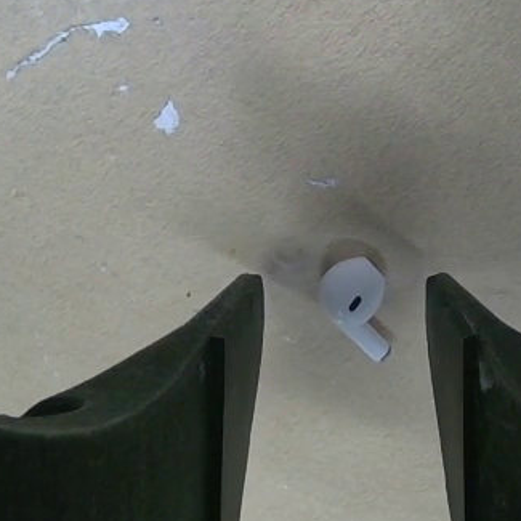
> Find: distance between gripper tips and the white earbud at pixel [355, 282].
0.2 inches.
